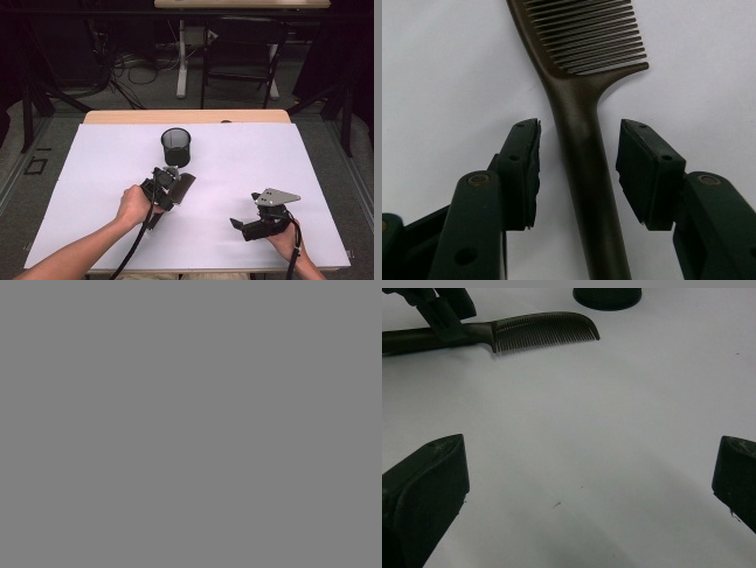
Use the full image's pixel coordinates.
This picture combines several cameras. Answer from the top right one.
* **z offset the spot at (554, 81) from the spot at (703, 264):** 4.4cm
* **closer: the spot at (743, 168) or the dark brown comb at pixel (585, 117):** The dark brown comb at pixel (585, 117)
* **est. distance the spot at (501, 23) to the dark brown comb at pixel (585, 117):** 5.8cm
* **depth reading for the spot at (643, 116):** 12.0cm
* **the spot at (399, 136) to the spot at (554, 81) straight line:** 8.1cm
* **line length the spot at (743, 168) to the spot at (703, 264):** 8.4cm
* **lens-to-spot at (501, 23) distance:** 11.4cm
